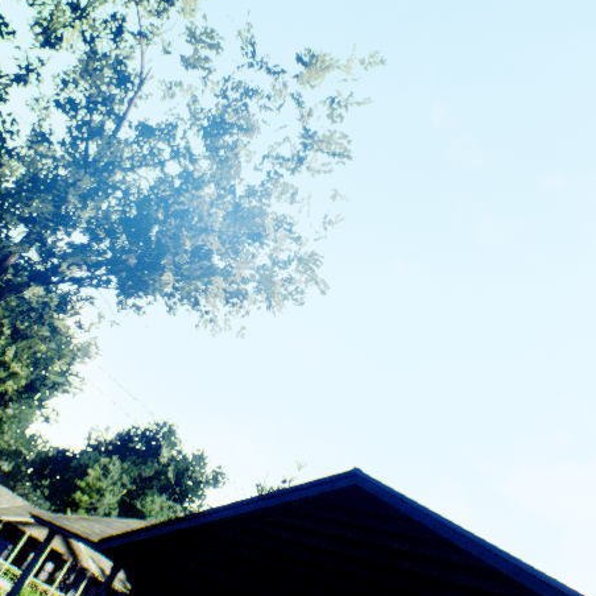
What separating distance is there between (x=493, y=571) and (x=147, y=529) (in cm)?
670

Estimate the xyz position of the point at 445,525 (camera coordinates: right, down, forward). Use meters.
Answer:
(1.90, 2.95, 6.18)

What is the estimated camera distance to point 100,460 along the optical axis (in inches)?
2809

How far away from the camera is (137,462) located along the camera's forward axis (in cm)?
7468

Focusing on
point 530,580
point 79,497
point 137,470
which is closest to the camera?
point 530,580

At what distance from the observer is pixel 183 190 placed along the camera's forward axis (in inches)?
511

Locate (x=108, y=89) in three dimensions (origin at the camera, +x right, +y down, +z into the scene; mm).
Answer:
(-6362, -7051, 12906)

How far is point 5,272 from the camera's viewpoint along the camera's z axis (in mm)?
10438

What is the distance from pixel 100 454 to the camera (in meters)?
76.5

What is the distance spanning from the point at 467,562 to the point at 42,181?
12.8 metres

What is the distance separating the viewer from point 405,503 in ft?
21.9

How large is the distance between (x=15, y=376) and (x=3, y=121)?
2731 cm

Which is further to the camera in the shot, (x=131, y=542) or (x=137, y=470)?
(x=137, y=470)

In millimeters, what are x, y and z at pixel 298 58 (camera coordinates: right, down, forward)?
(-18, -7114, 11764)

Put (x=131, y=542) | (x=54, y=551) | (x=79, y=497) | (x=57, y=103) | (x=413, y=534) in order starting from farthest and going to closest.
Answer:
(x=79, y=497) > (x=54, y=551) > (x=57, y=103) > (x=131, y=542) > (x=413, y=534)

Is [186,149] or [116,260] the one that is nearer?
[186,149]

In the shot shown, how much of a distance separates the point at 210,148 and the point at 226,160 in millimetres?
771

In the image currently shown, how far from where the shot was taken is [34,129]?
39.0 feet

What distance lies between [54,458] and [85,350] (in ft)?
62.9

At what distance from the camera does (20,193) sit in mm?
9192

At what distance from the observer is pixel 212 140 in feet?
41.4

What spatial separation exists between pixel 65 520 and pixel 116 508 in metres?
70.5

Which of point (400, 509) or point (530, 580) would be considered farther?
point (400, 509)
